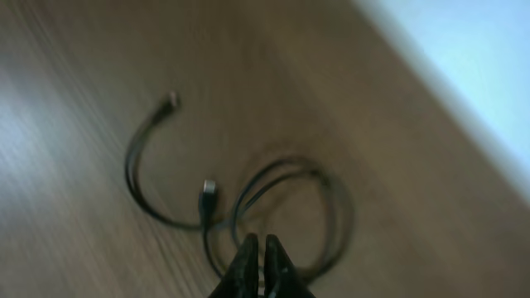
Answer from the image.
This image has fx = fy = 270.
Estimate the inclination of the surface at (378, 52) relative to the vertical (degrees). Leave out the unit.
90

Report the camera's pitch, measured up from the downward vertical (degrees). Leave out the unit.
12

